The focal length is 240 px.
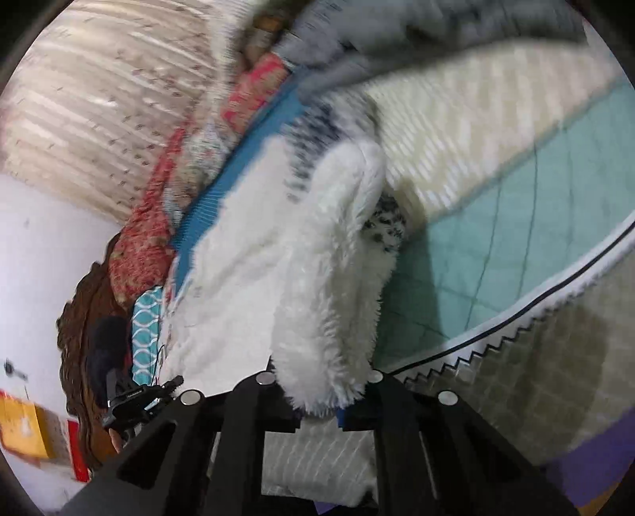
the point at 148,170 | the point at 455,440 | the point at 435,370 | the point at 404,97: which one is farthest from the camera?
the point at 148,170

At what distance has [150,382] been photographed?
78.9cm

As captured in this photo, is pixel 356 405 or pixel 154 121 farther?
pixel 154 121

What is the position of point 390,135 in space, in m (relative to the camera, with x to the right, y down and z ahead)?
(0.079, -0.145, 0.224)

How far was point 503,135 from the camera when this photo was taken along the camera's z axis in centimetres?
12.5

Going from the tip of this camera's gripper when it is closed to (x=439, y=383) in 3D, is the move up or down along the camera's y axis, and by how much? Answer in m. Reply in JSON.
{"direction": "down", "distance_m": 0.036}

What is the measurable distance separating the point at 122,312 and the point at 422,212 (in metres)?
1.563

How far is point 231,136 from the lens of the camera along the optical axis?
0.633 m

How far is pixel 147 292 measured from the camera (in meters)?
1.020

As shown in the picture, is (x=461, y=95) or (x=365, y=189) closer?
(x=365, y=189)

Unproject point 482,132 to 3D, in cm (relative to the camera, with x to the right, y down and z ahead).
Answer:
(13.6, -11.3, 14.2)

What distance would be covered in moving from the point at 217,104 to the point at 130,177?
100.8 centimetres

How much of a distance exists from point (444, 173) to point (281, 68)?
617 mm

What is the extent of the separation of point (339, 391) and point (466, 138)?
0.680ft

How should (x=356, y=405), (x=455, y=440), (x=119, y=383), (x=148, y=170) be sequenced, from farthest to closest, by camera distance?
1. (x=148, y=170)
2. (x=119, y=383)
3. (x=356, y=405)
4. (x=455, y=440)

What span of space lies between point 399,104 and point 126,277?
1.401 m

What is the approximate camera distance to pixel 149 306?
0.985 meters

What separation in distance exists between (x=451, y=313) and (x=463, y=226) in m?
0.061

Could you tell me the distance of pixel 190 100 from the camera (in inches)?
39.09

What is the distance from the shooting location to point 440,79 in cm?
18.1

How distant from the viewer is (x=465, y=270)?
0.458ft

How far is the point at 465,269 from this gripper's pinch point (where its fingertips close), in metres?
0.105

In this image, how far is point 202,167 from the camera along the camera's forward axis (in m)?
0.711

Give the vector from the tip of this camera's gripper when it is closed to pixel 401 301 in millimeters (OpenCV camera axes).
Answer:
(61, -14, 42)

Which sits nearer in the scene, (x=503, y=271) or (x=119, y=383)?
(x=503, y=271)

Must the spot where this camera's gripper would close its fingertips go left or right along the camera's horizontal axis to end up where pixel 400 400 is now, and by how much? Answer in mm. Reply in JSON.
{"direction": "right", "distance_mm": 27}

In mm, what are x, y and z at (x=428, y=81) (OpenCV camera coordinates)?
(128, -216, 194)
